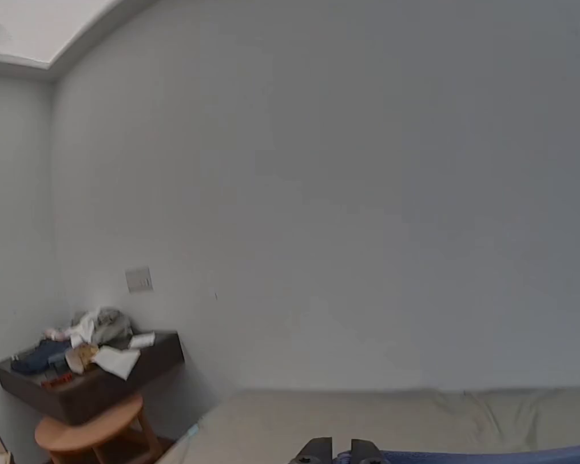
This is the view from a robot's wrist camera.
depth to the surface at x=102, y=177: 147.6 centimetres
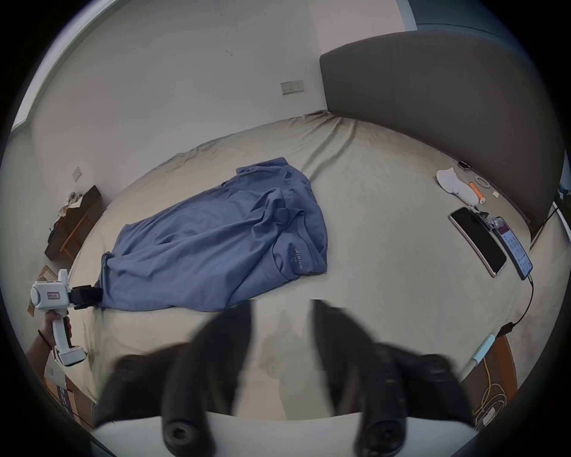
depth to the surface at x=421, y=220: 24.2 centimetres
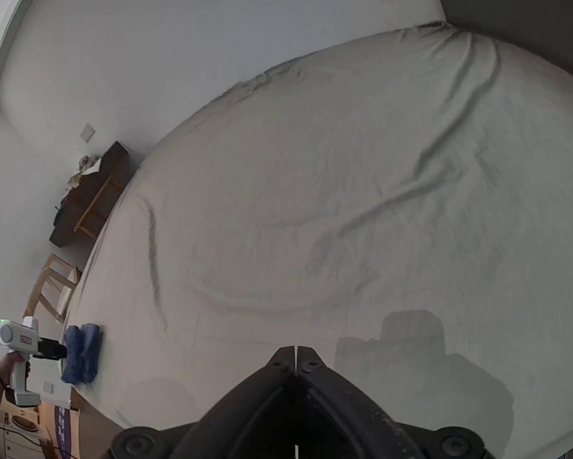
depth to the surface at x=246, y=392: 6.5 centimetres
